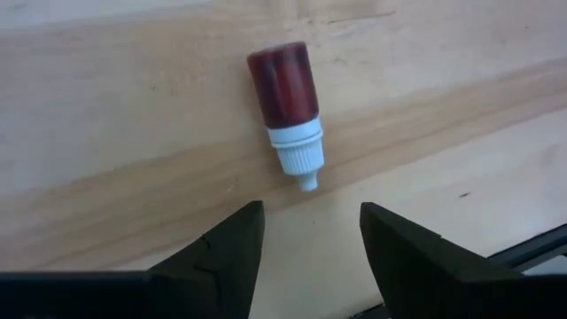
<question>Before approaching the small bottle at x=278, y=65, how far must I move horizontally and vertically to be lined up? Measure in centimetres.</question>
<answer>left 1.2 / up 5.3</answer>
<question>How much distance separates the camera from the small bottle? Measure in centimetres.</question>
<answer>8.0</answer>
